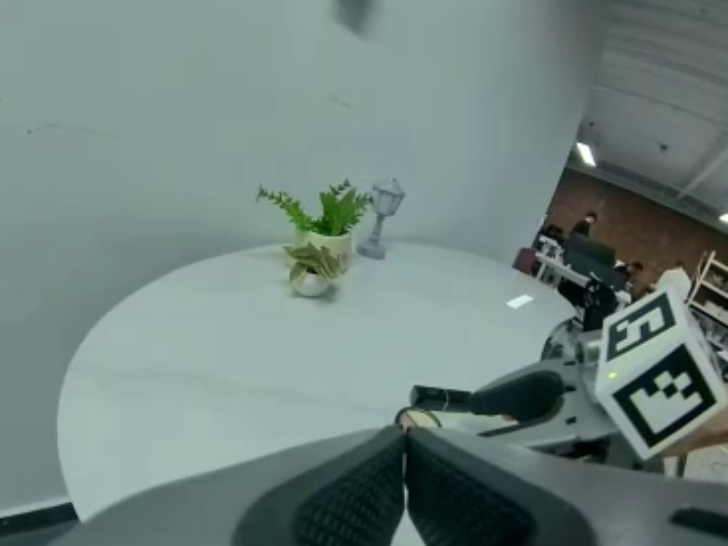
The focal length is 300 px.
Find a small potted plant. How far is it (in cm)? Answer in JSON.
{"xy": [314, 267], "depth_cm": 43.3}
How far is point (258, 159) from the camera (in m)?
0.519
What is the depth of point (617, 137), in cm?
351.5
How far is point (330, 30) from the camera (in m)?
0.481
